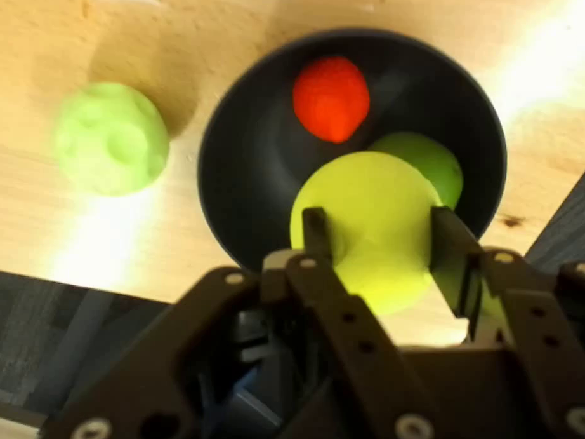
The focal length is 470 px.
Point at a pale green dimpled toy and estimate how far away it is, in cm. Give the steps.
Pixel: (111, 136)
Endpoints: (54, 139), (168, 139)
Span in pixels = 168 - 54 = 114 px
Real span ≈ 6.2 cm
Distance = focal length * real span / span in pixels = 470 * 6.2 / 114 = 25.6 cm
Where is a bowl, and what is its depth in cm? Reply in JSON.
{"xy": [263, 154], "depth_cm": 30.7}
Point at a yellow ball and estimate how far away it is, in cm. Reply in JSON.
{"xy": [376, 197], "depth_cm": 16.8}
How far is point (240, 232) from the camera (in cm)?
28.6
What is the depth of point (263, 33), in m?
0.271
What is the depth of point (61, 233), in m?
0.368
